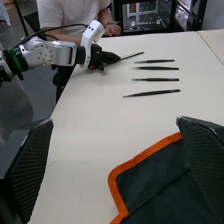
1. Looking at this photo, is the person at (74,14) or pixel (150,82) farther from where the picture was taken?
The person at (74,14)
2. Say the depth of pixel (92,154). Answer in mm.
293 mm
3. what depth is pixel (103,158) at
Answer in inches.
11.3 in
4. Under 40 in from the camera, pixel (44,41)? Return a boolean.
True
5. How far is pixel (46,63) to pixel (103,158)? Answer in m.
0.278 m
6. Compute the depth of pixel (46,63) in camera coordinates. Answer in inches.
16.9 in
